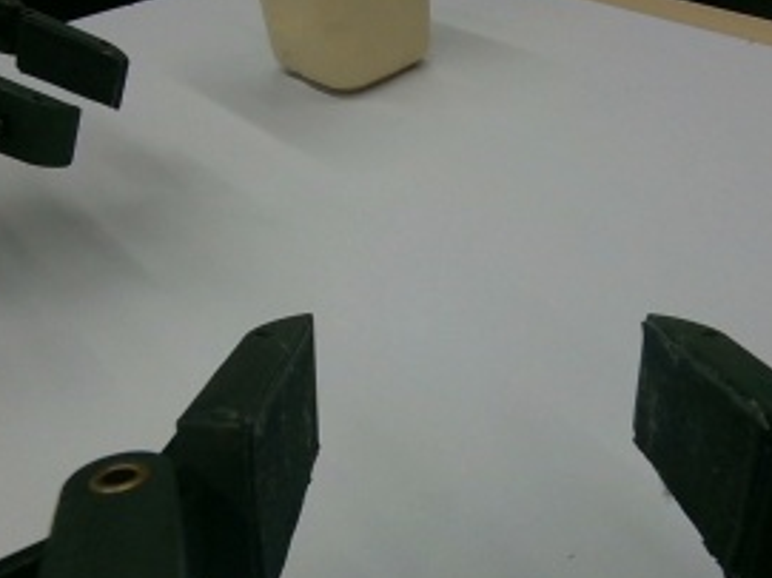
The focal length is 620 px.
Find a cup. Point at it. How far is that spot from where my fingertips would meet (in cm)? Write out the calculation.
Where the fingertips would meet: at (475, 357), depth ≈ 11.2 cm
Cup: at (346, 29), depth ≈ 33.7 cm
Forward = object depth − fingertip depth = 33.7 − 11.2 = 22.5 cm
Right of the fingertips ≈ -5.3 cm
Down from the fingertips ≈ -16.6 cm
Distance = √(forward² + right² + down²) = √(22.5² + (-5.3)² + (-16.6)²) = 28.5 cm
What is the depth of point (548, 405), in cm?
20.1
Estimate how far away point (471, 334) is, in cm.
22.5
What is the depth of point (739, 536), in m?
0.073
